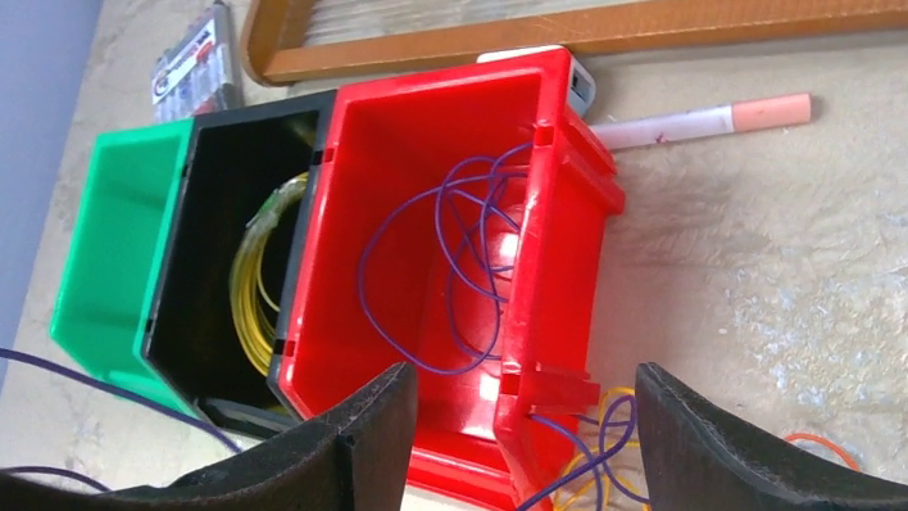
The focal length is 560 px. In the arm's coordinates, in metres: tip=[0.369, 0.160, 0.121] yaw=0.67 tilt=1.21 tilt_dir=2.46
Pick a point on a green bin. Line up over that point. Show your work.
Green bin: pixel (105, 244)
Spot straight below the gripper: (654, 406)
Gap right in the image ≈ -0.355 m
Gap up in the image ≈ 0.119 m
Image right, in the arm's axes = (cos(yaw), sin(yaw)) = (cos(0.67), sin(0.67)) = (0.784, 0.621)
Image up, in the arm's axes = (-sin(yaw), cos(yaw)) = (-0.621, 0.784)
Move = gap right * image right + gap up * image up = -0.355 * (0.784, 0.621) + 0.119 * (-0.621, 0.784) = (-0.352, -0.127) m
Goal = tip + move = (0.369, 0.160) + (-0.352, -0.127) = (0.017, 0.033) m
Distance to move = sqrt((-0.352)^2 + (-0.127)^2) = 0.374 m
Lined up to begin with (within 0.02 m)? 0.374 >= 0.02, so no
